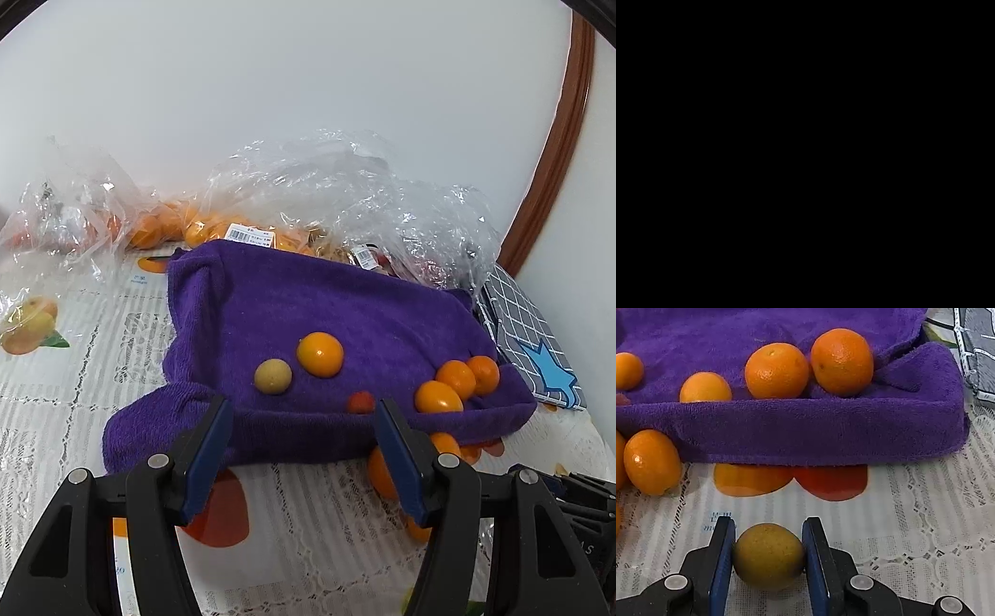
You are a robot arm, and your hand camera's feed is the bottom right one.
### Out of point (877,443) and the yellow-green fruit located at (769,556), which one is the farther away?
point (877,443)

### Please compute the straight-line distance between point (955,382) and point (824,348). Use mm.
about 78mm

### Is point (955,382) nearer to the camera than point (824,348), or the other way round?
point (955,382)

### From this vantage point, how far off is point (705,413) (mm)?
about 139mm

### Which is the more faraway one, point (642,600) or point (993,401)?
point (993,401)

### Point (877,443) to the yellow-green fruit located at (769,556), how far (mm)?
about 74mm

